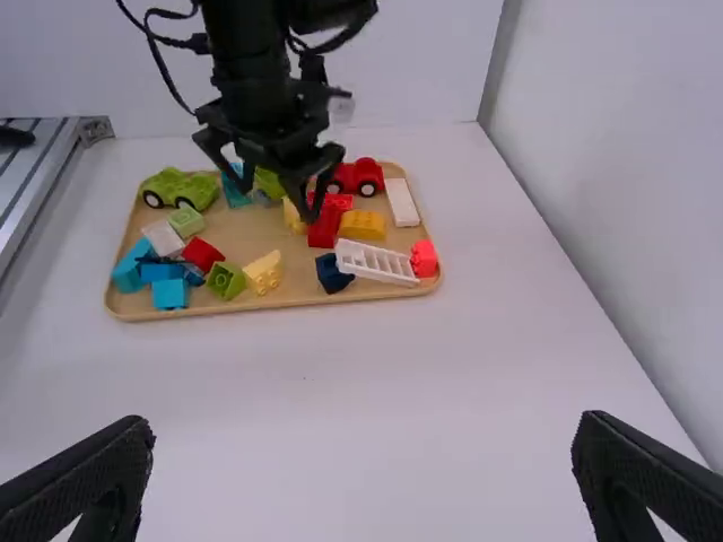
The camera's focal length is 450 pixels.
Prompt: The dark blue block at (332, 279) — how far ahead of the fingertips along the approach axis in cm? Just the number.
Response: 36.7

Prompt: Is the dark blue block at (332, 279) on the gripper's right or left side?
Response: left

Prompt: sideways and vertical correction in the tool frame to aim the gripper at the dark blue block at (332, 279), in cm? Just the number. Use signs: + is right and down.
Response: -3.6, 14.3

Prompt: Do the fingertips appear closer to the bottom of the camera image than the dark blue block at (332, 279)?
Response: yes

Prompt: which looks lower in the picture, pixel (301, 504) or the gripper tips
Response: pixel (301, 504)

